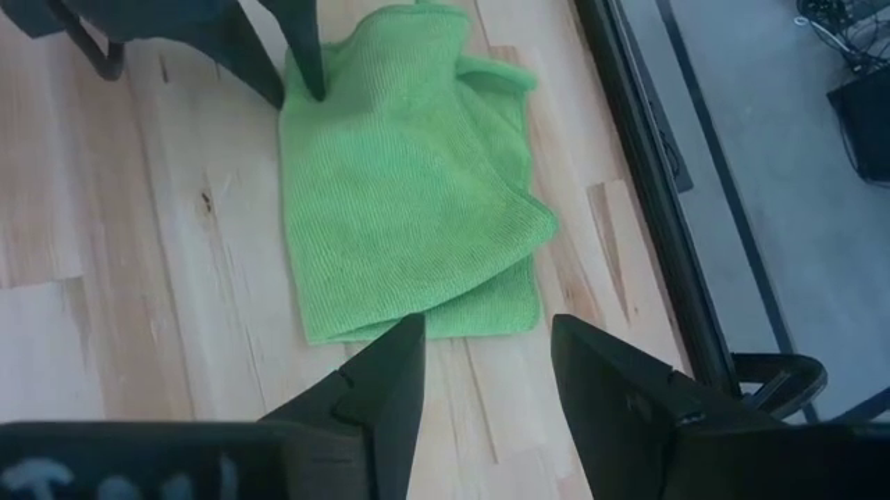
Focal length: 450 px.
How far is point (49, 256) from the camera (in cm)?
20.9
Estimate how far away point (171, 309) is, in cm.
22.2
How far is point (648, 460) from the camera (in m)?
0.064
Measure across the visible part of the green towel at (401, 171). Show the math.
Physical size ~ 16.1 cm
Edge pixels: (283, 178), (530, 164)
Apparent size = sqrt((530 - 283)**2 + (178 - 164)**2) = 247 px
